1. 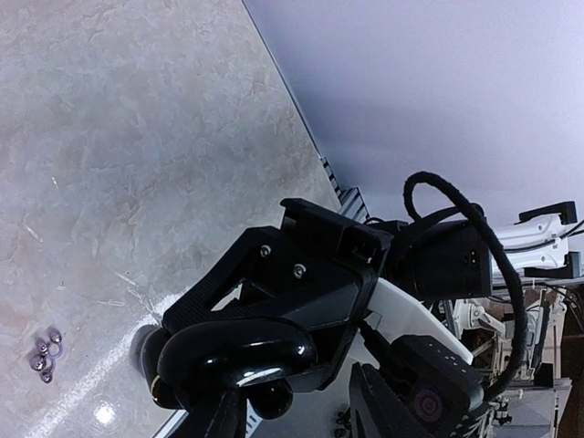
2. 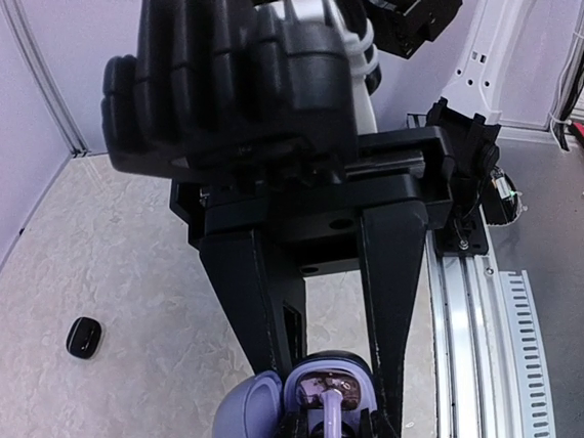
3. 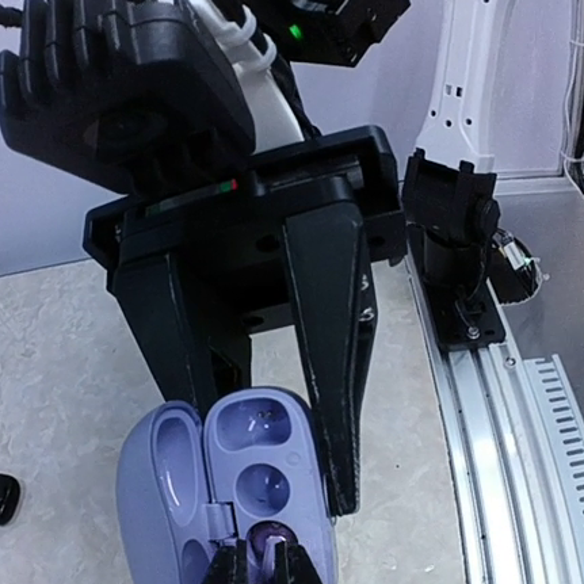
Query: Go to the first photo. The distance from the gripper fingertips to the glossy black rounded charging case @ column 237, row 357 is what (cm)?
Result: 2.3 cm.
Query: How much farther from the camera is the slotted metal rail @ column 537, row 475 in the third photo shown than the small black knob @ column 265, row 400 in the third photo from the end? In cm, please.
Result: 23.1 cm.
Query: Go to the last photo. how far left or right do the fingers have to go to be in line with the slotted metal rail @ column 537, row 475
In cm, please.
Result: Right: 22.7 cm.
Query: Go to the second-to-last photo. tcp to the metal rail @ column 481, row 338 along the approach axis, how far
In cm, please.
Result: 21.8 cm.
